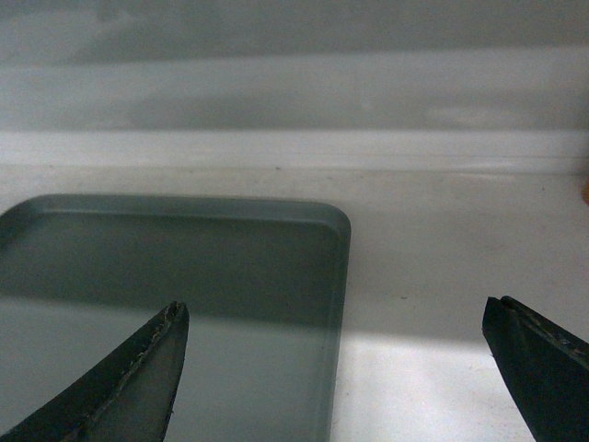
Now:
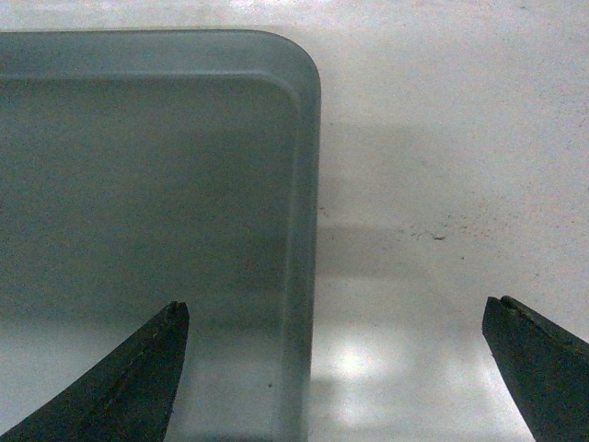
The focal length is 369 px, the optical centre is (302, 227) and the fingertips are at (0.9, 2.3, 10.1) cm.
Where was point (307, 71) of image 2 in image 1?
[345, 222]
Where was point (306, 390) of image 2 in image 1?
[337, 349]
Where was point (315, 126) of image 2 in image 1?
[347, 247]
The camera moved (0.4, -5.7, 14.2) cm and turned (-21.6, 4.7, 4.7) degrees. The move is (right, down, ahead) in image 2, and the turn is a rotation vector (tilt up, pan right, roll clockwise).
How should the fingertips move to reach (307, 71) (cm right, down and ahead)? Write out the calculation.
In image 1: (345, 222)
Lens distortion: small
Without the rotation = (345, 222) rotated by (21.6, -4.7, -4.7) degrees = (310, 73)
Parallax in x = 310 - 307 = 3 px, too small to triangulate
Depth by eye ~ 15.4 cm
Right of the camera = (x - centre x) * depth / focal length = (307 - 302) * 15.4 / 369 = 0.2 cm
Down from the camera = (y - centre y) * depth / focal length = (71 - 227) * 15.4 / 369 = -6.5 cm
From the fingertips = (right, down, depth) - fingertips = (0.2, -6.5, 15.4) - (0.9, 2.3, 10.1) = (-0.7, -8.8, 5.3) cm
Would closing now pinch that exact spot? no
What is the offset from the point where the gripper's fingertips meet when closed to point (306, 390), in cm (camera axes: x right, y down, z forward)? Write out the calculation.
In image 1: (337, 349)
Lens distortion: small
Without the rotation = (337, 349) rotated by (21.6, -4.7, -4.7) degrees = (309, 204)
Parallax in y = 204 - 390 = -186 px
Pixels from centre = 204 - 227 = -23 px
Depth = (focal length * move down - pixels from centre * move ahead) / parallax = (369 * (-5.7) - (-23) * 14.2) / (-186) = (-2103.3 - (-326.6)) / (-186) = -1776.7 / (-186) = 9.6 cm
Right of the camera = (x - centre x) * depth / focal length = (306 - 302) * 9.6 / 369 = 0.1 cm
Down from the camera = (y - centre y) * depth / focal length = (390 - 227) * 9.6 / 369 = 4.2 cm
From the fingertips = (right, down, depth) - fingertips = (0.1, 4.2, 9.6) - (0.9, 2.3, 10.1) = (-0.8, 1.9, -0.5) cm
Would closing now pinch that exact spot? maybe
